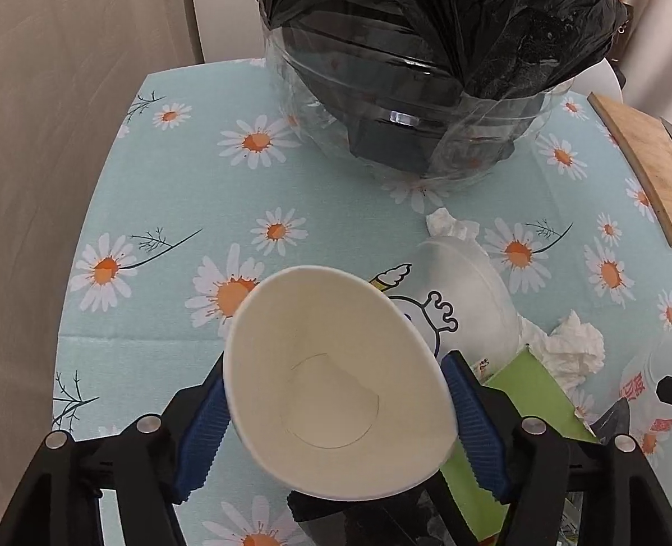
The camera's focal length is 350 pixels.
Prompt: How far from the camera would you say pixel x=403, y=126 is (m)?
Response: The camera sees pixel x=403, y=126 at a depth of 0.181 m.

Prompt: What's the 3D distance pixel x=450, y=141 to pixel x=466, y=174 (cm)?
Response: Measured point to point, pixel x=450, y=141 and pixel x=466, y=174 are 5.1 cm apart.

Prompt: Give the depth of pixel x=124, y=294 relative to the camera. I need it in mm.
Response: From the viewpoint of this photo, pixel x=124, y=294 is 204 mm away.

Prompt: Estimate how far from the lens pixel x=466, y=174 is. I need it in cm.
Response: The z-distance from the camera to pixel x=466, y=174 is 22.5 cm.

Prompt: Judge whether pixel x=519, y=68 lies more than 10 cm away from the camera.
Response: Yes

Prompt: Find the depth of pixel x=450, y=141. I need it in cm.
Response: Pixel x=450, y=141 has a depth from the camera of 18.2 cm.

